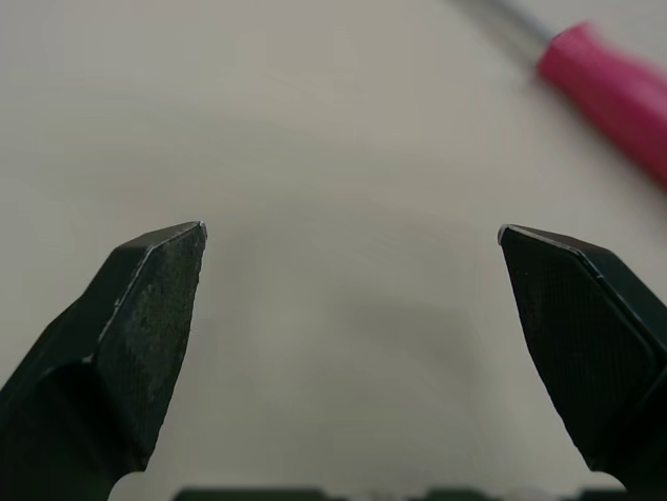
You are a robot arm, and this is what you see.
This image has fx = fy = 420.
[INFO] pixel (643,346) or pixel (567,55) in front: Pixel (643,346).
[INFO] camera range to pixel (165,252): 7 cm.
[INFO] camera depth of pixel (591,371): 7 cm.
[INFO] pixel (584,443) z-depth: 7 cm.
[INFO] pixel (173,361) distance from pixel (584,443): 7 cm.
[INFO] measured depth of pixel (113,277): 6 cm.
[INFO] pixel (173,361) distance from viewpoint: 8 cm.
